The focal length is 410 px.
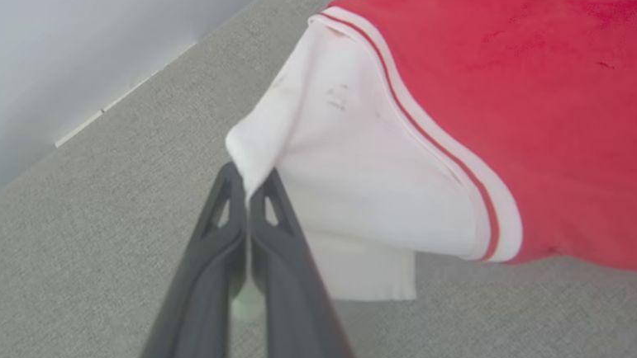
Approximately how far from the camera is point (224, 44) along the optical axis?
1.178 feet

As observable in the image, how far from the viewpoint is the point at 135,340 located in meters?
0.281

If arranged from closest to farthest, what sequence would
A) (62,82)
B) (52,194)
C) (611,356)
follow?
(611,356)
(52,194)
(62,82)

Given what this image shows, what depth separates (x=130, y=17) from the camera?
45.8 cm

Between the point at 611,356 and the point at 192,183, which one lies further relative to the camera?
the point at 192,183

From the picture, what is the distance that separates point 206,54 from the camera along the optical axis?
0.361 meters

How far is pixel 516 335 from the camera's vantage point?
0.264 meters

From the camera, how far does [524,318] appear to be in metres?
0.266

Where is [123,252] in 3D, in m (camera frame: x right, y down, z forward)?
(-0.151, 0.058, 0.303)

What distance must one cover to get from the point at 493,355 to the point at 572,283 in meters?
0.066

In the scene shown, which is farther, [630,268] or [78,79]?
[78,79]

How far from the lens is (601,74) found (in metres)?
0.303

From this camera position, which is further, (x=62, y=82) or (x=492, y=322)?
(x=62, y=82)

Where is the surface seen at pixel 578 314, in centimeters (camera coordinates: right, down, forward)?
(15.5, 8.1, 26.5)

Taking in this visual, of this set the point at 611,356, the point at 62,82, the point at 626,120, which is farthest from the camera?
the point at 62,82

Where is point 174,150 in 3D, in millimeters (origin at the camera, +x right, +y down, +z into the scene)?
(-120, -24, 325)

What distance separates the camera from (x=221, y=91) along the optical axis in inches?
13.40

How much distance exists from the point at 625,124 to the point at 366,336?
22.6 cm

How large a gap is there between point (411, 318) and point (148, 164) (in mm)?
229

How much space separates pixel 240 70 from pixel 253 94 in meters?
0.030

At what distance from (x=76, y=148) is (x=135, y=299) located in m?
0.156

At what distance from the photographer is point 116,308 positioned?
29.0 cm
